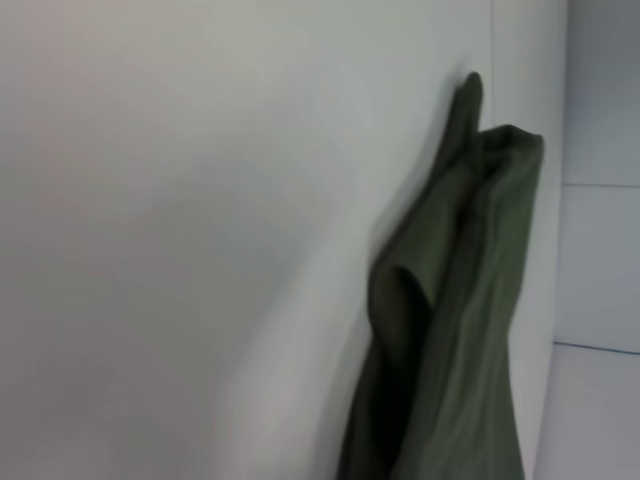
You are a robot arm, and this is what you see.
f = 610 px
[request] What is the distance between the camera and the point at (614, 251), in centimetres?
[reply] 110.3
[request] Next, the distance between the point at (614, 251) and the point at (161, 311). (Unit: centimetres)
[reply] 114.4
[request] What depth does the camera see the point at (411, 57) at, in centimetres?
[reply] 23.4
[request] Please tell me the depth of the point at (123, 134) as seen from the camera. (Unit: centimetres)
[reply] 9.8
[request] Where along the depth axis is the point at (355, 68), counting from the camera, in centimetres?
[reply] 18.4
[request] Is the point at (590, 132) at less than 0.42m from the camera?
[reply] No
